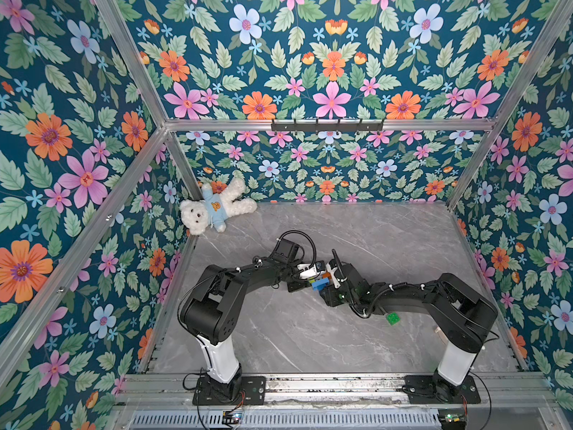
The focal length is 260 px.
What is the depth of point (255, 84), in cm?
85.0
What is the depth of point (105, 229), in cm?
66.1
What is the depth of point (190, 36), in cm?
74.9
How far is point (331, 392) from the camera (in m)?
0.761
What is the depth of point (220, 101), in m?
0.897
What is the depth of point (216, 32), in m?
0.742
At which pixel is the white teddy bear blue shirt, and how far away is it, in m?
(212, 211), 1.096 m
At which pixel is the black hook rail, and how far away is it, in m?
(361, 126), 0.930 m
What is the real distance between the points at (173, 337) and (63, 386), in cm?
28.3
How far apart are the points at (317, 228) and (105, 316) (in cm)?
76.4
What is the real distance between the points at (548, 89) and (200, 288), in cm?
107.5
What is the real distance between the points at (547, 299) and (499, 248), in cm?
23.4
